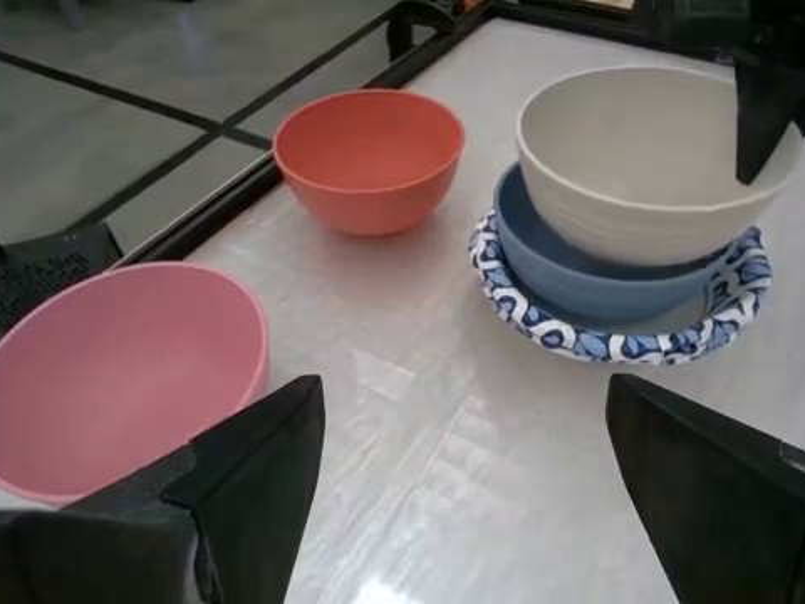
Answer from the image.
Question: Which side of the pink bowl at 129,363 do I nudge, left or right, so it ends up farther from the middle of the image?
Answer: right

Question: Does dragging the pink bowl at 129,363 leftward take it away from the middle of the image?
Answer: yes

